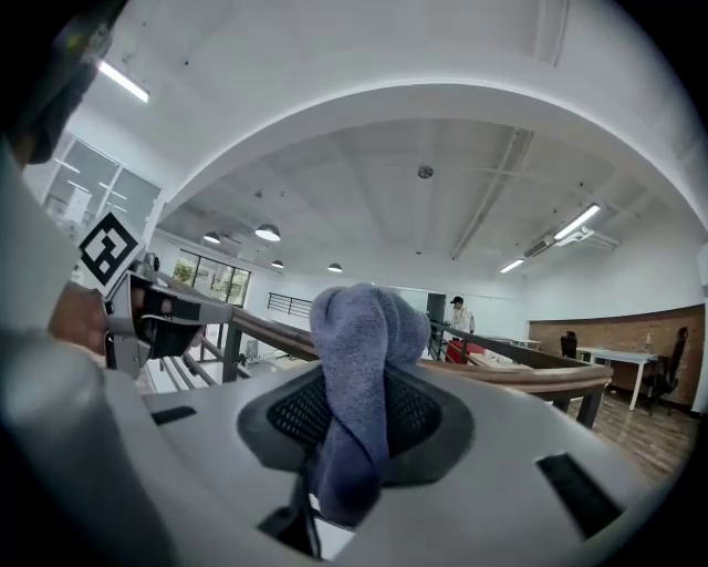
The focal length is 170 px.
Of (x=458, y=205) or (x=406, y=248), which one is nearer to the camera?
(x=458, y=205)

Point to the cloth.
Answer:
(362,364)

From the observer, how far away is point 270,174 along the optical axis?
353.6cm

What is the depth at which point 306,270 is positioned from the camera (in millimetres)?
8582

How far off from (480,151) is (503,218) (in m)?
2.141

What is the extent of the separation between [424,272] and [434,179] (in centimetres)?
429.0

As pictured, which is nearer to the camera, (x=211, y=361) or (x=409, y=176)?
(x=409, y=176)

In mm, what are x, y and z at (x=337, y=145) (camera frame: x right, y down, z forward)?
(-278, -2576, 2700)

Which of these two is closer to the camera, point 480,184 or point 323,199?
point 480,184

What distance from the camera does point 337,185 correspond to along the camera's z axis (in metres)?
3.835

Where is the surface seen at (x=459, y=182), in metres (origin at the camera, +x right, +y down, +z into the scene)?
(2.221, -2.048, 2.858)

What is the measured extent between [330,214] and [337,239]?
1819mm

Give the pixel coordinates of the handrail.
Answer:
[520,379]

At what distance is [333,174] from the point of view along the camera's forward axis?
349.1 cm

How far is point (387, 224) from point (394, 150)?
2664mm

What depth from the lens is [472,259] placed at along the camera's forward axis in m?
5.919

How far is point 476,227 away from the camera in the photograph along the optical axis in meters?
3.925

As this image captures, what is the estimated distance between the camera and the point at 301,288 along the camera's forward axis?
8742 mm

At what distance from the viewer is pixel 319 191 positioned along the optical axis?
162.10 inches
